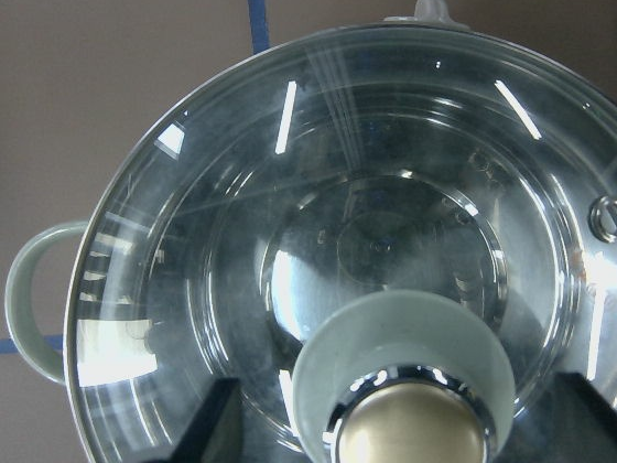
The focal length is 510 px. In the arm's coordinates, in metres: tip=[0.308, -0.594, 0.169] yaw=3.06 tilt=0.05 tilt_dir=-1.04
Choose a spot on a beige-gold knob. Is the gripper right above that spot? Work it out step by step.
Beige-gold knob: at (408, 421)
Spot straight below the gripper: (393, 386)
Gap right in the image ≈ 0.003 m
Gap up in the image ≈ 0.004 m
Image right, in the arm's axes = (cos(yaw), sin(yaw)) = (cos(3.06), sin(3.06)) = (-0.997, 0.082)
Image up, in the arm's axes = (-sin(yaw), cos(yaw)) = (-0.082, -0.997)
Move = gap right * image right + gap up * image up = 0.003 * (-0.997, 0.082) + 0.004 * (-0.082, -0.997) = (-0.003, -0.004) m
New position = tip + move = (0.308, -0.594) + (-0.003, -0.004) = (0.305, -0.598) m
Distance to move = sqrt((-0.003)^2 + (-0.004)^2) = 0.005 m
Lined up (within 0.02 m)? 0.005 < 0.02, so yes
